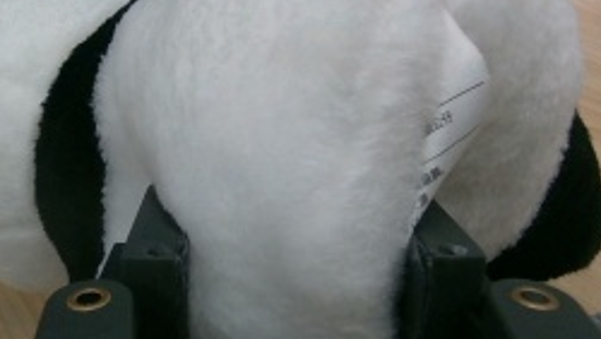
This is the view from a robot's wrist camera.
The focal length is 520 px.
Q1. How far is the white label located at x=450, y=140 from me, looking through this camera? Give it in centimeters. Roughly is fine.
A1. The white label located at x=450, y=140 is at a depth of 7 cm.

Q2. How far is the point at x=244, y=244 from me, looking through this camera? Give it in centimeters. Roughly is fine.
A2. The point at x=244, y=244 is at a depth of 8 cm.

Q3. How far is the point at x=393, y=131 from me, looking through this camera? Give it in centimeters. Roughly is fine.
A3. The point at x=393, y=131 is at a depth of 7 cm.

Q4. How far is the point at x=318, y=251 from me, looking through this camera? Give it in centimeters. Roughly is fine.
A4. The point at x=318, y=251 is at a depth of 7 cm.

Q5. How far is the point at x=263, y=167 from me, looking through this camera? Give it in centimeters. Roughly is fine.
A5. The point at x=263, y=167 is at a depth of 7 cm.

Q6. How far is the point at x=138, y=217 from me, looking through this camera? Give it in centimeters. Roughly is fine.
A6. The point at x=138, y=217 is at a depth of 8 cm.

